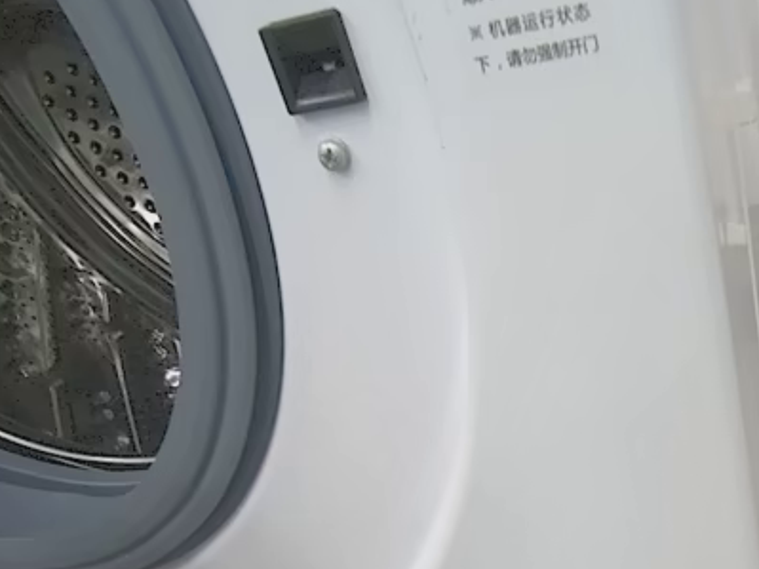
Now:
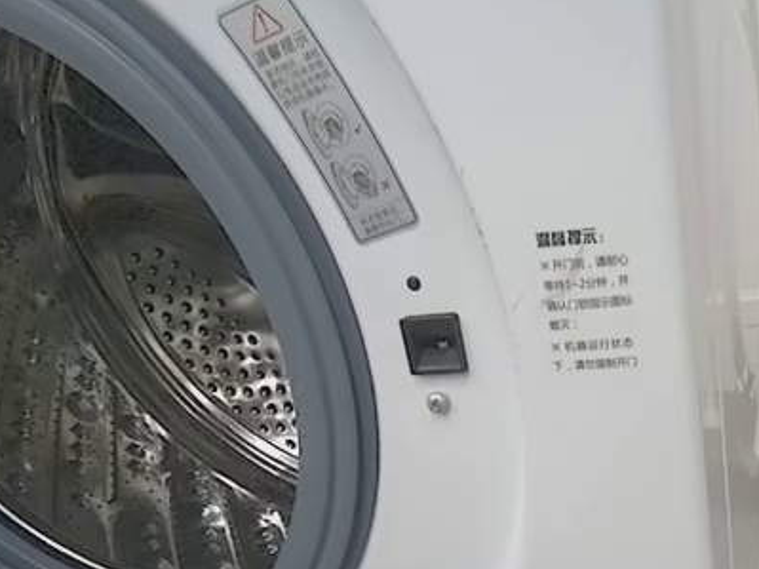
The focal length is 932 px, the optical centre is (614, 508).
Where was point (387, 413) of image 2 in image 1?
[270, 184]
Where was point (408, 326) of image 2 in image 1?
[272, 39]
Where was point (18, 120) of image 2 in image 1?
out of view
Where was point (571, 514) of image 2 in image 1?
[531, 299]
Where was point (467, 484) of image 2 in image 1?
[393, 275]
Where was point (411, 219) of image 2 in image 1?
out of view
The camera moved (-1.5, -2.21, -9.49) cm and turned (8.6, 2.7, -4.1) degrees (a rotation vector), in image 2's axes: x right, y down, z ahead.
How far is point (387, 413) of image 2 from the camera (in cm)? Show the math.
Same point in image 1: (270, 184)
Lens distortion: small
With the camera's turn undone = (270, 184) rotated by (-8.6, -2.7, 4.1) degrees = (253, 305)
Disparity in x = 253 - 387 = -134 px
Pixels from centre = 253 - 614 = -361 px
Depth = (focal length · move right - pixels from centre · move ahead) / disparity = (932 · (-1.5) - (-361) · (-9.49)) / (-134) = (-1398 - 3425.89) / (-134) = -4823.89 / (-134) = 36.0 cm
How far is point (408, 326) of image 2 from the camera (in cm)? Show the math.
Same point in image 1: (272, 39)
Lens distortion: too large to triangulate
Depth ≈ 33.6 cm
